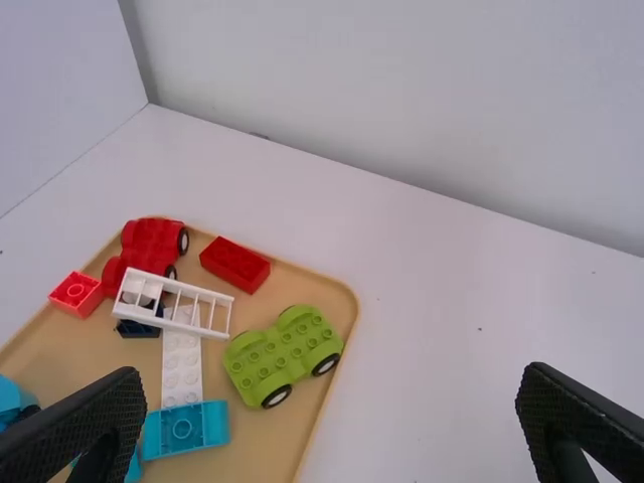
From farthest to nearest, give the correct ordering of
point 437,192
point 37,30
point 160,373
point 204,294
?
point 437,192
point 37,30
point 204,294
point 160,373

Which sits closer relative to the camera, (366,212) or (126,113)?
(366,212)

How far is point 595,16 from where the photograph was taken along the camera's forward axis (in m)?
0.349

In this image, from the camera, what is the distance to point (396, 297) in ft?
1.339

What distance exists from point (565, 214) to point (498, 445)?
0.313 m

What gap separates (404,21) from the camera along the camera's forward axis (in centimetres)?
40.7

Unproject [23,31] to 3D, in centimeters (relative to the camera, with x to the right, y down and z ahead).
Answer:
(-30.6, -21.3, 39.0)

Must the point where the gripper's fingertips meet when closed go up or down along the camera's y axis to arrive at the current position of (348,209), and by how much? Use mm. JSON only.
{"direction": "up", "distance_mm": 78}

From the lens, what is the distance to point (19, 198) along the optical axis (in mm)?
444

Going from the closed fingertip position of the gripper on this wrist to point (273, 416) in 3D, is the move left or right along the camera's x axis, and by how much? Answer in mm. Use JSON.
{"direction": "left", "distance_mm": 48}

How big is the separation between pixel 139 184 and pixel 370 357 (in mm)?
346

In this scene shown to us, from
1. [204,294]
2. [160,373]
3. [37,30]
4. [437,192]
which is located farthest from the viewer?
[437,192]

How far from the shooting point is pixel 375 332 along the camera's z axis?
1.245ft

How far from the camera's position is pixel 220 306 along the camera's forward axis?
1.219ft

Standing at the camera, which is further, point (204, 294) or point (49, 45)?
point (49, 45)

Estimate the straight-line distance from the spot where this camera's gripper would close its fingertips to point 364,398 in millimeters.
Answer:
264

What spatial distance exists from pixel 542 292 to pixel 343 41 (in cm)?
35.9

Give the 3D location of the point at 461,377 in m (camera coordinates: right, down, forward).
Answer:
(0.120, 0.121, 0.358)

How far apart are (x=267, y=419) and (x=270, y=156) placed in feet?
1.125

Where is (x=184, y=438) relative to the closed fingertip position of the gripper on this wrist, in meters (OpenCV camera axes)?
(-0.107, 0.106, 0.190)

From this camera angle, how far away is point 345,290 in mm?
399

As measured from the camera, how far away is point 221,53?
0.513m

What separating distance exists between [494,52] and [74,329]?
1.589 ft

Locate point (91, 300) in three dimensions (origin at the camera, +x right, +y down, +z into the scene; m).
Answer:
(-0.220, 0.050, 0.357)

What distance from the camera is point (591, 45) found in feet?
1.195

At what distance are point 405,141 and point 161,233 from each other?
31.4 cm
